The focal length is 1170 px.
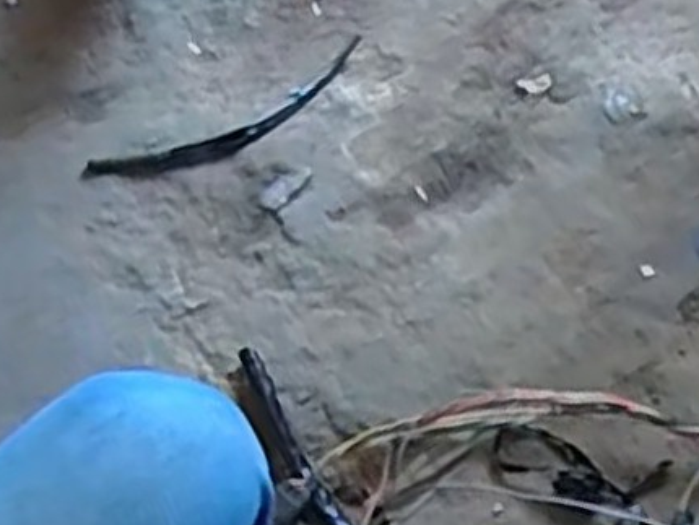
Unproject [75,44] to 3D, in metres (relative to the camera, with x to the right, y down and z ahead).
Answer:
(-0.252, -0.200, 1.076)

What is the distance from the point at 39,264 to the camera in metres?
0.925

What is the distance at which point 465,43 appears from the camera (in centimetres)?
109.7

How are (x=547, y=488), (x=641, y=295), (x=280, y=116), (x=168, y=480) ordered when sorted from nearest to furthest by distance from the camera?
(x=168, y=480)
(x=547, y=488)
(x=641, y=295)
(x=280, y=116)

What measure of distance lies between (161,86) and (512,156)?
31.9cm

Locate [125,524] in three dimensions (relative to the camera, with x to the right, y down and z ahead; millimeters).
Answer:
(-84, 99, 438)

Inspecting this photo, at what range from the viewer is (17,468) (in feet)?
1.516

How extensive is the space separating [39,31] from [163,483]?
2.400ft

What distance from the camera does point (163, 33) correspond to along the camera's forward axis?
3.556 feet

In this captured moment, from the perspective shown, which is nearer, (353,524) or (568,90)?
(353,524)

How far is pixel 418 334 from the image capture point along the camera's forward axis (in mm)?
913

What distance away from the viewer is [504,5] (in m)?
1.122

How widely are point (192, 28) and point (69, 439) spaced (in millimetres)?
697

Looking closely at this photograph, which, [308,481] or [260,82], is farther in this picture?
[260,82]

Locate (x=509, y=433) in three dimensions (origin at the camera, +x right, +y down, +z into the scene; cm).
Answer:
(12.0, 12.8, 86.9)

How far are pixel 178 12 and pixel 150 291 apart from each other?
1.051 feet

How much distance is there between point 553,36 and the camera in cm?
109.5

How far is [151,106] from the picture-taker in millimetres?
1032

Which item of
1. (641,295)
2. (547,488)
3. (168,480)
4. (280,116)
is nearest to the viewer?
(168,480)

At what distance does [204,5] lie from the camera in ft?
3.637

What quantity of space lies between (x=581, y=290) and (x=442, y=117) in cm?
20.9

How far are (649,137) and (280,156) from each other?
1.067 ft

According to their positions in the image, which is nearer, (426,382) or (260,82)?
(426,382)
